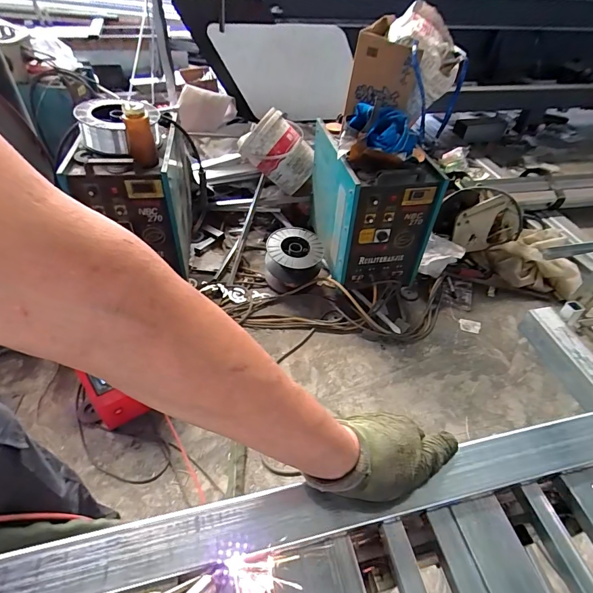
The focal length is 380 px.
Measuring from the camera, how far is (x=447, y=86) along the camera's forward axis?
1.259m

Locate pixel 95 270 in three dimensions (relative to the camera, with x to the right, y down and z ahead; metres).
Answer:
(-0.108, -0.014, 0.206)

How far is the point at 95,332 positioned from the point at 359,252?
139.3cm

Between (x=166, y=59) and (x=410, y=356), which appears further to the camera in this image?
(x=166, y=59)

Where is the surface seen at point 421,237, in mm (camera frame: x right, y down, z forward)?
(499, -234, 1522)

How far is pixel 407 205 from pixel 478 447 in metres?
1.151

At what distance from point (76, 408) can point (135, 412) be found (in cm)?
21.3

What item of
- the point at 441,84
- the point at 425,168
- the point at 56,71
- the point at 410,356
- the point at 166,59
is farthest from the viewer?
the point at 166,59

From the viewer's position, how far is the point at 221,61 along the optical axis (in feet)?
6.904

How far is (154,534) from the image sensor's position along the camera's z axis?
0.344m

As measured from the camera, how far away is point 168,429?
128.9cm

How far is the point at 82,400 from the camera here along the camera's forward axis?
134.6cm

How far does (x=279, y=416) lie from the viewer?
0.979ft

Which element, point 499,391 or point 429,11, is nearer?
point 429,11

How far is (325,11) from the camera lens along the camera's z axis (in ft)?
7.612

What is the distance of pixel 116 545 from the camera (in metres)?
0.338

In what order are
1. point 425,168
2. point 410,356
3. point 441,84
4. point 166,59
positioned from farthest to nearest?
point 166,59
point 410,356
point 425,168
point 441,84

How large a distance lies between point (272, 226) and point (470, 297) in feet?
3.520

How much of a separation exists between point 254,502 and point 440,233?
5.640 ft

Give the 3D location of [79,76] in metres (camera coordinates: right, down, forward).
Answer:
(-1.040, -1.053, 1.828)

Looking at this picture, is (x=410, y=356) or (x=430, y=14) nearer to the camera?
(x=430, y=14)

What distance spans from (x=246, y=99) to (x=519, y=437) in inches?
90.77

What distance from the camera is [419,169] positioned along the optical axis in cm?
134.4
